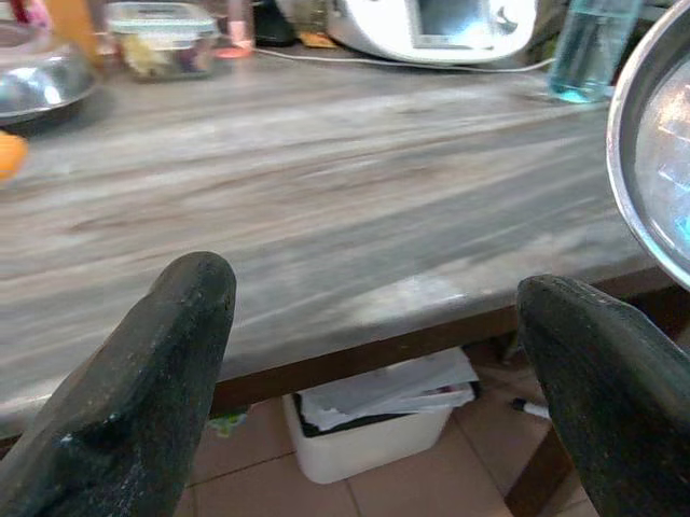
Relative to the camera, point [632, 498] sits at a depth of 0.065 meters.
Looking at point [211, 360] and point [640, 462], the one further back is point [211, 360].
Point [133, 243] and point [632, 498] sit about 0.240 meters from each other.
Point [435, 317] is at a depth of 0.217 meters.
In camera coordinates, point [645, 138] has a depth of 0.190 meters.
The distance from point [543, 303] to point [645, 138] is 0.146 meters.
